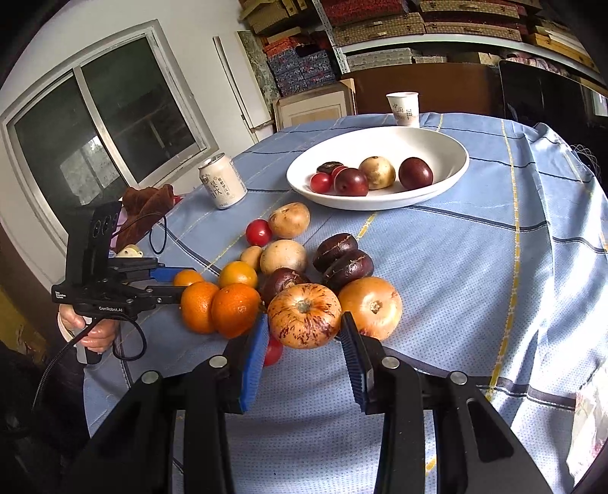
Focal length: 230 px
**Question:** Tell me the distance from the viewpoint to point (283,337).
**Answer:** The camera is separated from point (283,337) by 11.5 centimetres.

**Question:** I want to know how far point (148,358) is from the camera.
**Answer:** From where the picture was taken, point (148,358) is about 18.6 centimetres away.

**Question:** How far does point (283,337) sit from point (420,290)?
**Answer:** Taking depth into account, point (420,290) and point (283,337) are 11.3 centimetres apart.

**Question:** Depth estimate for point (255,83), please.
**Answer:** The distance between the lens and point (255,83) is 132.7 centimetres.

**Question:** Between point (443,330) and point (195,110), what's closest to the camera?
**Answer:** In this photo, of point (443,330) and point (195,110), the one closer to the camera is point (443,330).

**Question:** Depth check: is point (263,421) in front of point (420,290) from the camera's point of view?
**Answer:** yes

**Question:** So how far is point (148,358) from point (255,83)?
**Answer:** Measured point to point, point (148,358) and point (255,83) are 180.7 centimetres apart.

